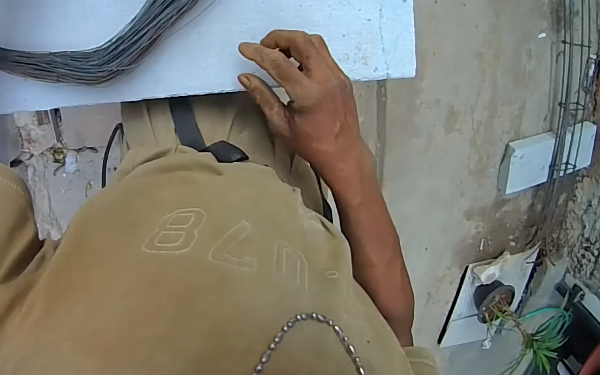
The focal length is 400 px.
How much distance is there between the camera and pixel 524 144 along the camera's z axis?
1.490 m

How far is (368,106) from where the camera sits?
1.372m

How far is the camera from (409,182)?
4.995 ft

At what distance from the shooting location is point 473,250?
5.709 ft

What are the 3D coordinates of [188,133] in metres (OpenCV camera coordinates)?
(-0.115, -0.055, 0.403)

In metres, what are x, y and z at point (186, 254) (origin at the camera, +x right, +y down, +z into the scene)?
(-0.061, 0.038, 0.215)

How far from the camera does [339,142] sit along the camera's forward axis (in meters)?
0.360

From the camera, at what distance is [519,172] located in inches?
60.51

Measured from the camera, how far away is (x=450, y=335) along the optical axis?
1974 millimetres

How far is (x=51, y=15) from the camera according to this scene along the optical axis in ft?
1.029

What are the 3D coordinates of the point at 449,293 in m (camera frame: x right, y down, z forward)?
(0.746, 0.528, 1.834)

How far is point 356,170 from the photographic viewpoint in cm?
36.7
